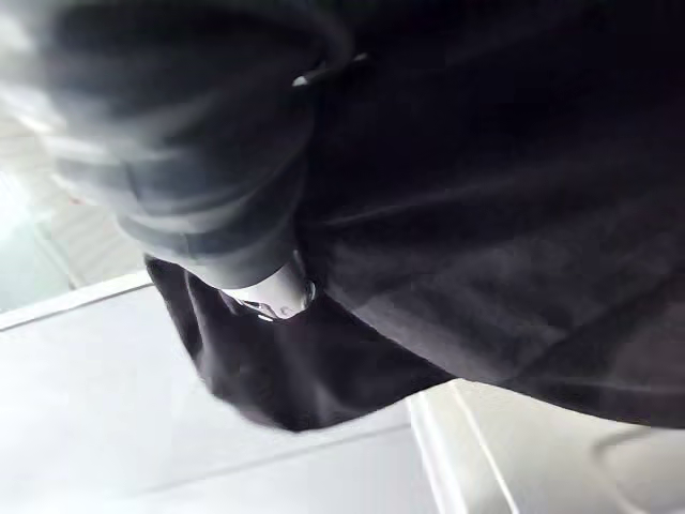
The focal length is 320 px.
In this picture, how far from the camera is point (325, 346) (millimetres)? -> 123 millimetres
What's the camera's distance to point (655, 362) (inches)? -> 5.2 inches
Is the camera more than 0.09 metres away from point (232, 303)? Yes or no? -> Yes
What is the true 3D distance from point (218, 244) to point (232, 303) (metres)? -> 0.042 metres
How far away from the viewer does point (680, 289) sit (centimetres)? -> 9.4 centimetres
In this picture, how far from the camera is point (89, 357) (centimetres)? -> 79.3 centimetres
